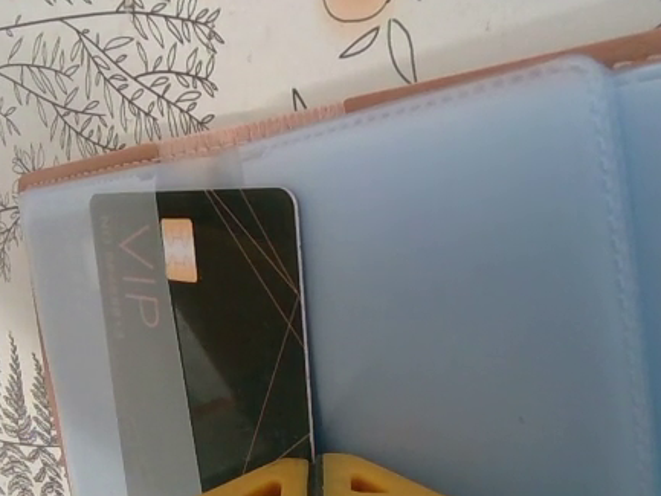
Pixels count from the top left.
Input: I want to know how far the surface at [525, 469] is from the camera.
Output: 3.1 inches
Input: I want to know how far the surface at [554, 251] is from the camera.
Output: 2.9 inches
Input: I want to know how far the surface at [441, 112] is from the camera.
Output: 3.1 inches
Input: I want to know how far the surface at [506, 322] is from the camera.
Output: 3.0 inches
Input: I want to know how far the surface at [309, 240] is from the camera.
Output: 3.7 inches
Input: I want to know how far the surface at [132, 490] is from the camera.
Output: 5.2 inches
